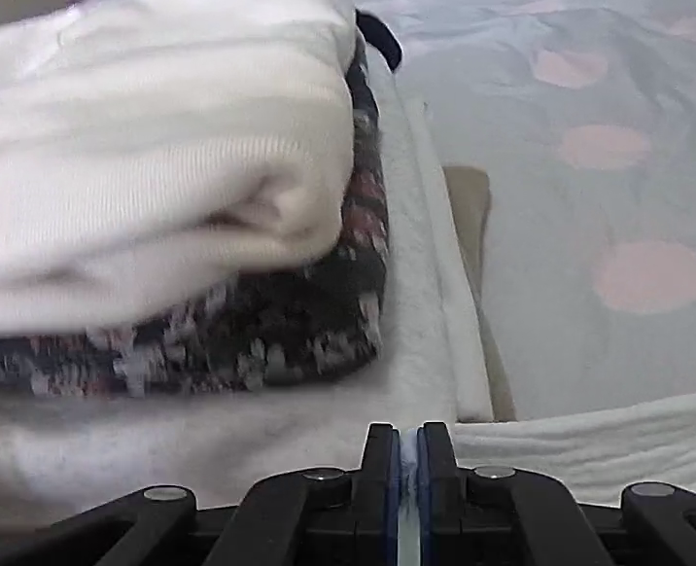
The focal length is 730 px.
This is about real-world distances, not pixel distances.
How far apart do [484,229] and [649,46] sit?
0.33 m

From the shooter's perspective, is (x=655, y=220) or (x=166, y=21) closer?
(x=166, y=21)

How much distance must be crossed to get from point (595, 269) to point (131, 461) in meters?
0.29

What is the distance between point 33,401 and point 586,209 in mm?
356

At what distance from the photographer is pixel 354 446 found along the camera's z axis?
0.23 m

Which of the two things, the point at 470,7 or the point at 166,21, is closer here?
the point at 166,21

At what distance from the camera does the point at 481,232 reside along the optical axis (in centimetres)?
44.8

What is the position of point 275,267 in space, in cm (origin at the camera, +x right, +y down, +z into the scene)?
(-2.1, -0.4, 20.6)

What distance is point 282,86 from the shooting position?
26.9cm

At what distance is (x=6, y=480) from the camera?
24.5 cm

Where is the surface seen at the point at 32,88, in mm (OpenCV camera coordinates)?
(-137, -82, 282)

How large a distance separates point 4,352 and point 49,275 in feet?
0.15

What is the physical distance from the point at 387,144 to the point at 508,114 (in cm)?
25.0

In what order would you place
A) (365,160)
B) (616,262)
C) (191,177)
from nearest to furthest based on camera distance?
(191,177)
(365,160)
(616,262)

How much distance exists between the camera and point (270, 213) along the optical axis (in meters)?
0.20

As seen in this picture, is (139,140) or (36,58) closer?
(139,140)

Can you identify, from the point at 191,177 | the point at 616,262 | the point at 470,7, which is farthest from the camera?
the point at 470,7

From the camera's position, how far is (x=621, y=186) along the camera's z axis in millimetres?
471

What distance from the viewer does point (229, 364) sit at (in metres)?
0.24

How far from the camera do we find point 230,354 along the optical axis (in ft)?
0.77

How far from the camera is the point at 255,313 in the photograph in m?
0.23

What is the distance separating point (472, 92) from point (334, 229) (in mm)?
443

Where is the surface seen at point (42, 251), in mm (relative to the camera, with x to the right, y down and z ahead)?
(-91, -9, 203)
